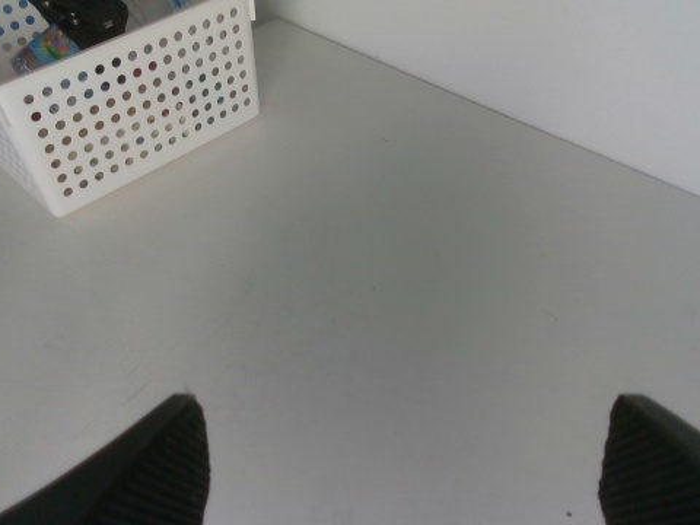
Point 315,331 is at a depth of 20.2 inches.
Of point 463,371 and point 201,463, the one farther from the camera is point 463,371.
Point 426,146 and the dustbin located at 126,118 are 11.3 inches apart.
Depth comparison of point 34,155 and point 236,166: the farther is point 236,166.
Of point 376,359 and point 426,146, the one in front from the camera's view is point 376,359.
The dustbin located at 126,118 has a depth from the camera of 23.4 inches.
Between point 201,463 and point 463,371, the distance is 15.1 inches.
